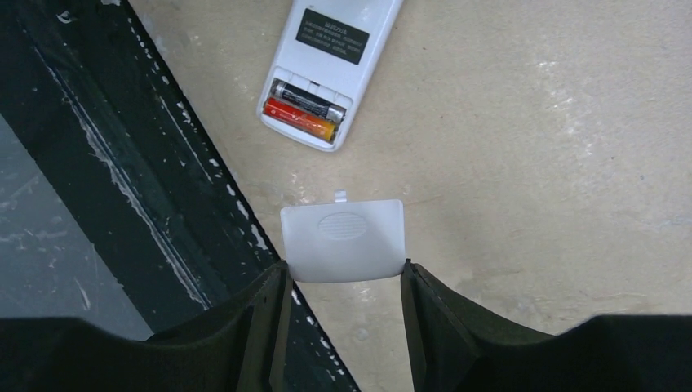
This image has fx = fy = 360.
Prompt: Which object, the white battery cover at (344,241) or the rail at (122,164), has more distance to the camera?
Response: rail

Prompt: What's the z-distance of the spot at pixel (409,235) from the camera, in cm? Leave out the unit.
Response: 23.0

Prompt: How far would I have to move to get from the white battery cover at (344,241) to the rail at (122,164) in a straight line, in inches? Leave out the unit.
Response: 7.1

